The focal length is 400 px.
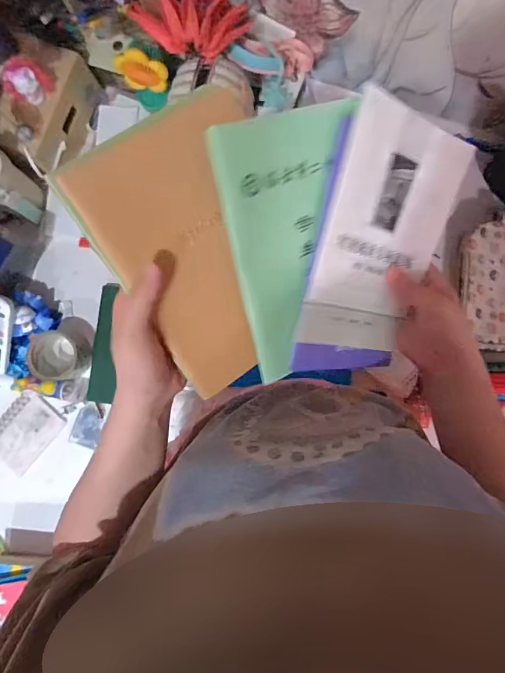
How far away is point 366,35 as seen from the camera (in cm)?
60.5

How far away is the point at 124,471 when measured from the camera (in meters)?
0.360

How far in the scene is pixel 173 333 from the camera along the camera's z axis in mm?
327

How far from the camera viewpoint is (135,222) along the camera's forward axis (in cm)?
29.6

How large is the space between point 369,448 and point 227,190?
21.9 centimetres

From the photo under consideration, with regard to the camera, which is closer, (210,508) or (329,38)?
(210,508)

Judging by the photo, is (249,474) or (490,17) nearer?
(249,474)

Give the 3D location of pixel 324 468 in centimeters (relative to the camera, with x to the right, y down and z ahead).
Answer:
(5.2, 9.5, 29.0)

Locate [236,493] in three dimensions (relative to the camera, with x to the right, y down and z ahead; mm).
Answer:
(-11, 108, 277)

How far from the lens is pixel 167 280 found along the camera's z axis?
315mm

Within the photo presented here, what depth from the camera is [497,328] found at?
639 mm

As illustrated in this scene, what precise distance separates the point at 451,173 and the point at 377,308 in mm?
142

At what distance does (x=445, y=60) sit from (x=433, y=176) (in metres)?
0.366

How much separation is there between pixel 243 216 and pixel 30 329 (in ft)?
1.836

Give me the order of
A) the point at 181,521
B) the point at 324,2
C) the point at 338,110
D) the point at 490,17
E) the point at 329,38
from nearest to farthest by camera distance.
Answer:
the point at 181,521 < the point at 338,110 < the point at 490,17 < the point at 324,2 < the point at 329,38

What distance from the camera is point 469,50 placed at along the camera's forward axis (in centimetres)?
57.0

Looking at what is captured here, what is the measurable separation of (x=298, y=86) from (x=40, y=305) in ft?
1.949

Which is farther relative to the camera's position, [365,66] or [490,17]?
[365,66]

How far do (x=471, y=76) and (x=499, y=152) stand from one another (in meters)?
0.143

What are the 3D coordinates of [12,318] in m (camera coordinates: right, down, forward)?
(-0.405, -0.030, 0.683)

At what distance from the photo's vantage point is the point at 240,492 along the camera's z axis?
27.8 cm

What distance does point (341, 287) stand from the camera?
1.188 feet

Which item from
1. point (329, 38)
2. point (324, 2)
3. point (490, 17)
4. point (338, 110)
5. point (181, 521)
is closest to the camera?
point (181, 521)
